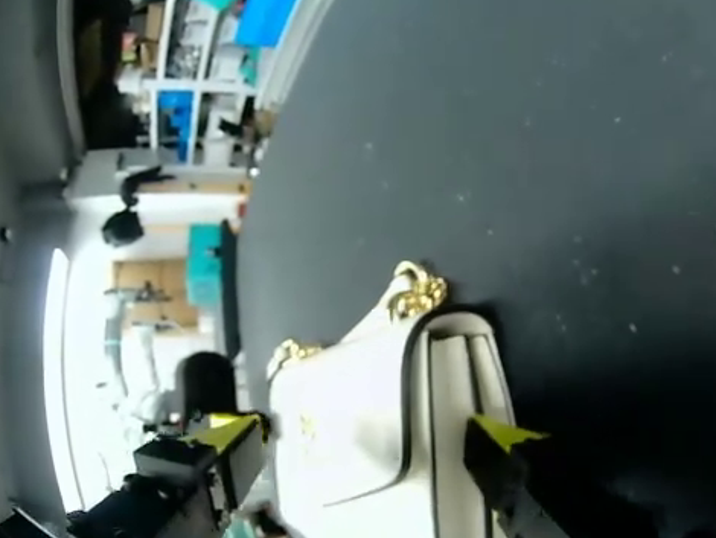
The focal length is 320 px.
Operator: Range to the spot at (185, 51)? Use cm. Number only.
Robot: 190.3
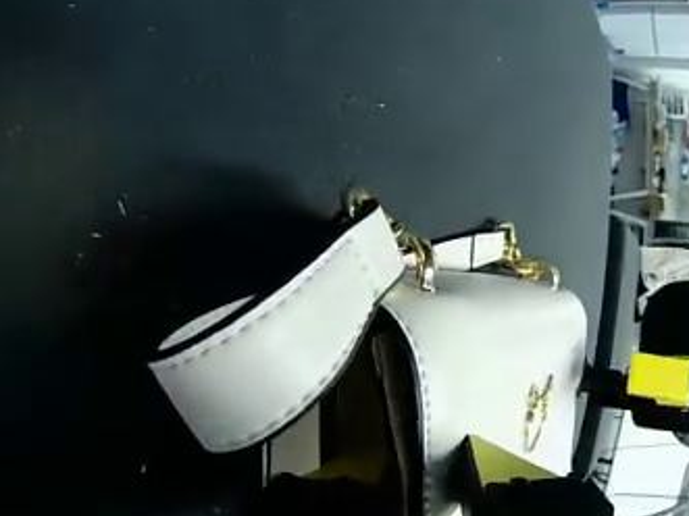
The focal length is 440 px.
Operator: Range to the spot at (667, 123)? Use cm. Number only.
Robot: 378.8
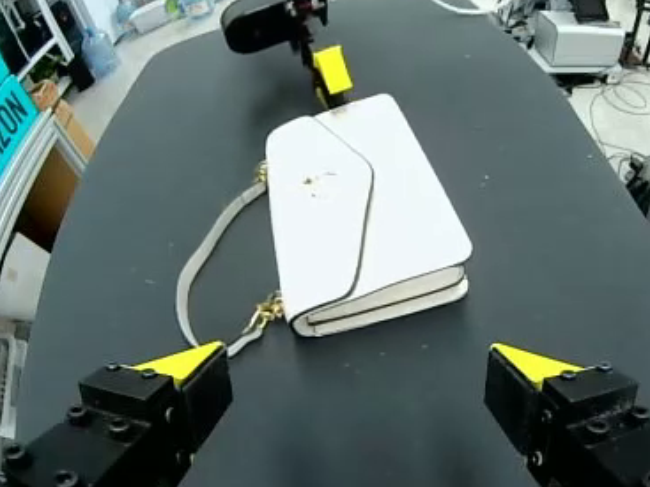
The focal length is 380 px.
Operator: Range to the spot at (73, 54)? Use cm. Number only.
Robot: 268.0
